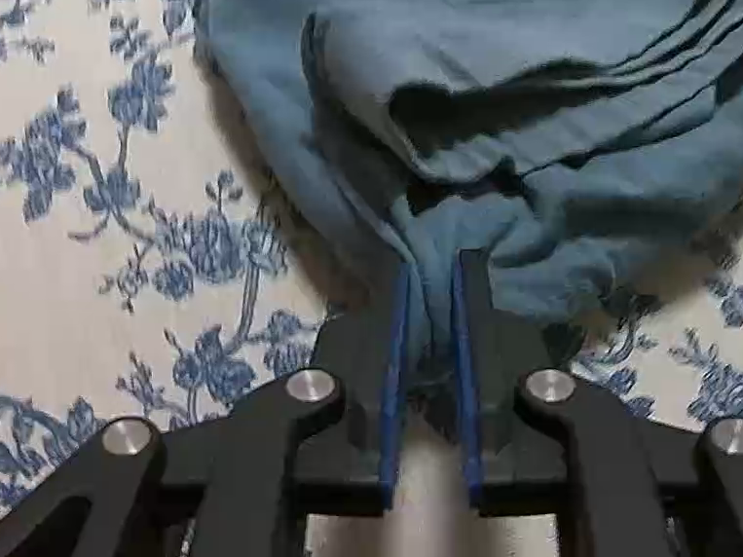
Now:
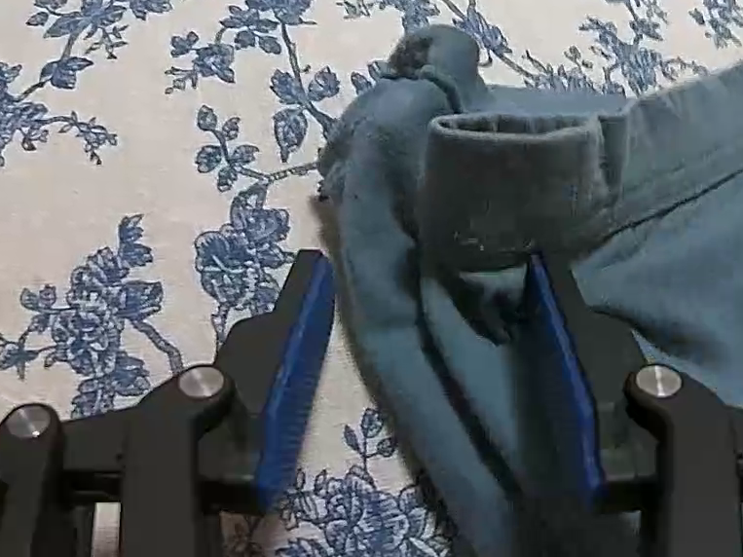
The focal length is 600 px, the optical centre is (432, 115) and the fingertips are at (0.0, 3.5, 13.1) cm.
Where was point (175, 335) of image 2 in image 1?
[95, 148]
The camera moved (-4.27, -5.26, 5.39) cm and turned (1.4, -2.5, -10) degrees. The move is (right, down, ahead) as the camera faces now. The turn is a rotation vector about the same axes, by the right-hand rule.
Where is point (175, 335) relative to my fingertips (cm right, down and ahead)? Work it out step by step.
Match in image 1: (95, 148)
Lens distortion: too large to triangulate
Estimated depth ~ 11.9 cm
Right of the camera ~ -5.7 cm
Down from the camera ~ 4.9 cm
From the fingertips = (right, down, depth) - fingertips = (-5.7, 4.9, 11.9) - (0.0, 3.5, 13.1) = (-5.7, 1.4, -1.2) cm
Would closing now pinch that exact spot? no
